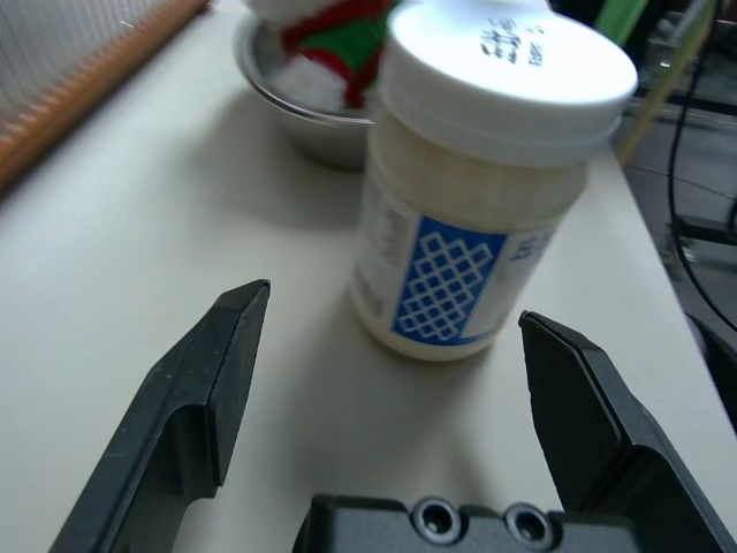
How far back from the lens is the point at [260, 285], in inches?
It's roughly 4.0 inches from the lens.

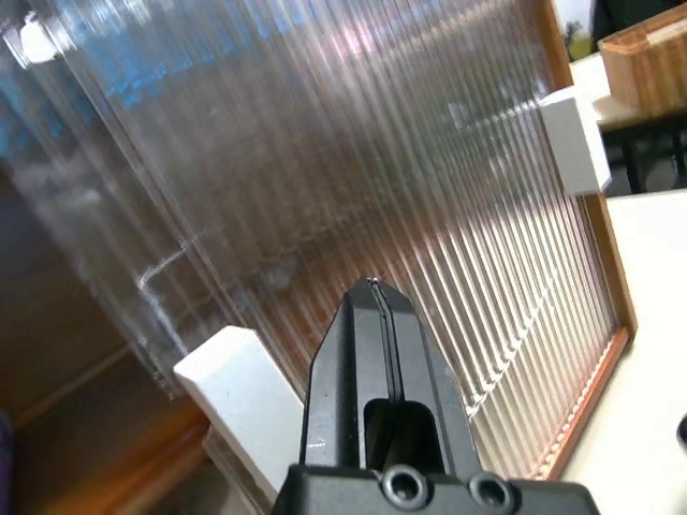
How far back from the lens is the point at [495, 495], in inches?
It's roughly 2.2 inches from the lens.

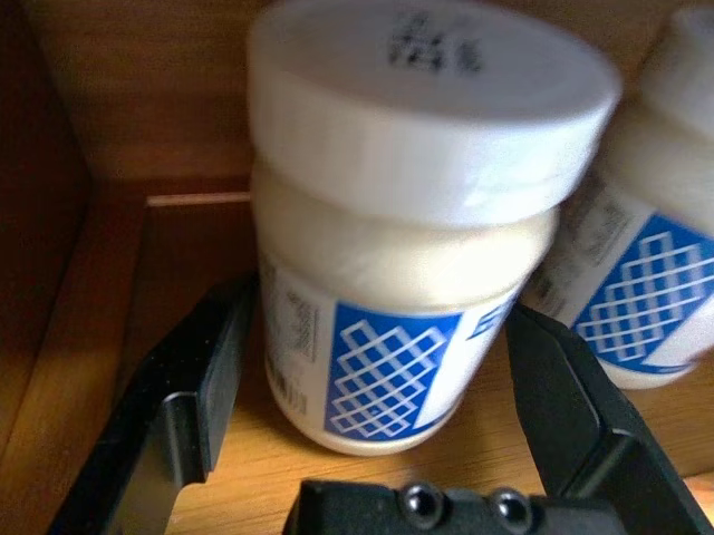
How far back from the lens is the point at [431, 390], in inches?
It's roughly 3.7 inches from the lens.

